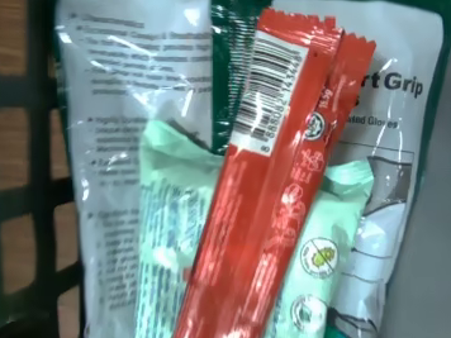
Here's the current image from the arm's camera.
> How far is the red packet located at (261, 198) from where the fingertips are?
About 3.9 cm.
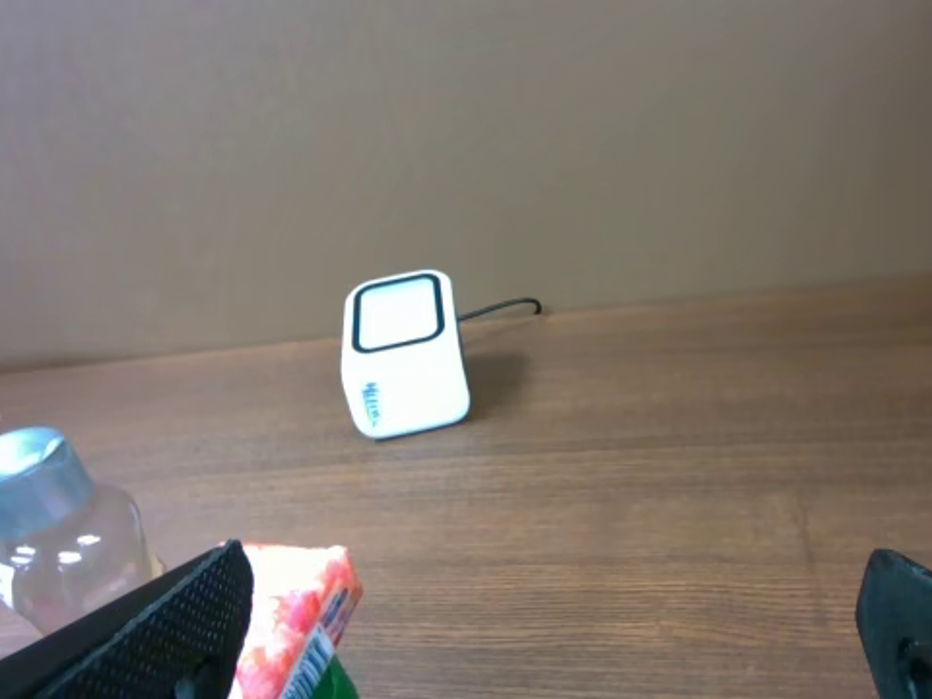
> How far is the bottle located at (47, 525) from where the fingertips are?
About 19.9 cm.
